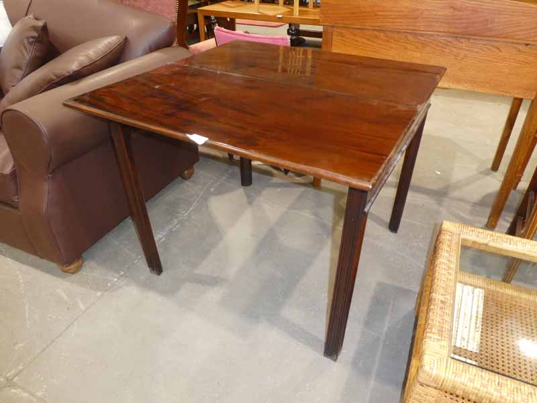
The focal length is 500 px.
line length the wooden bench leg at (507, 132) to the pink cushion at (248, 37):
1.47 m.
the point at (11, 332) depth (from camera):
1.97 m.
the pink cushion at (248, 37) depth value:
2.58 m.
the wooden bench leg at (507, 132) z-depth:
2.69 m.
